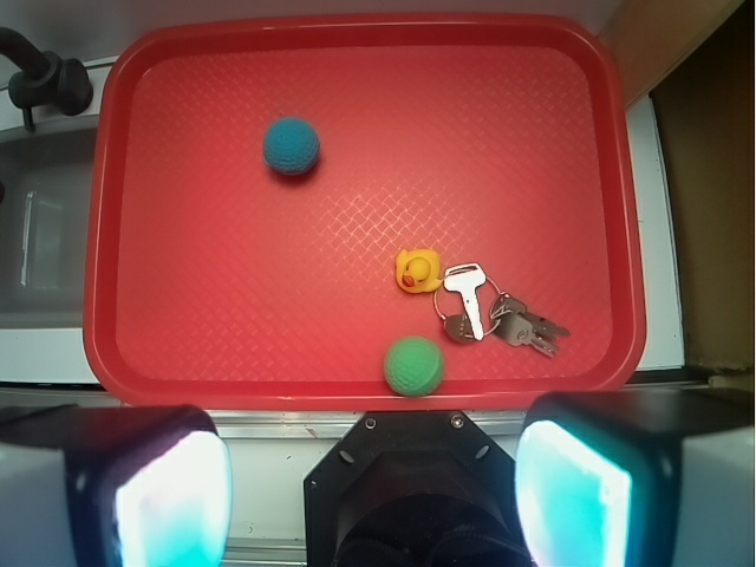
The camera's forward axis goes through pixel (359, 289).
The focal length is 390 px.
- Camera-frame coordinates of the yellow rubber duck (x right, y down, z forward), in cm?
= (3.9, -1.2, 26.8)
